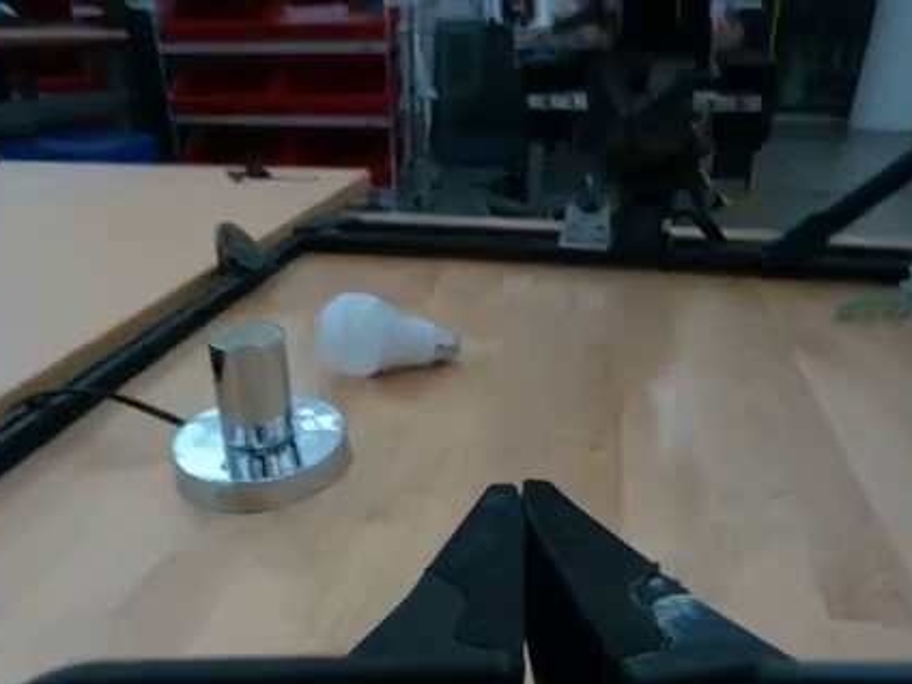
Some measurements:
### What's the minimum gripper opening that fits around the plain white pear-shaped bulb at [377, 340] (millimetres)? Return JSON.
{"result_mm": 46}

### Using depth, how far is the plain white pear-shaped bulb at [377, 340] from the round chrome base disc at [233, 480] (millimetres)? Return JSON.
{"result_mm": 149}

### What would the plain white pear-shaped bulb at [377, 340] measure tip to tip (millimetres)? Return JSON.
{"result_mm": 102}

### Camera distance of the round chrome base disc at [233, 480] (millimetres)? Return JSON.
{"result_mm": 366}

